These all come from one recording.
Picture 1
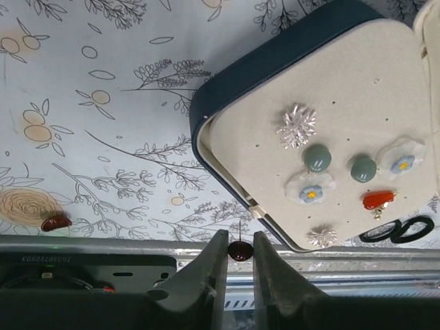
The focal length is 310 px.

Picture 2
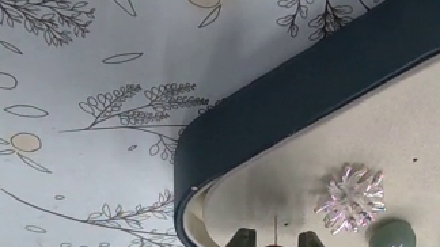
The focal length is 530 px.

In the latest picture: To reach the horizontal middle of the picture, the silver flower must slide left.
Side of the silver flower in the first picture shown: right.
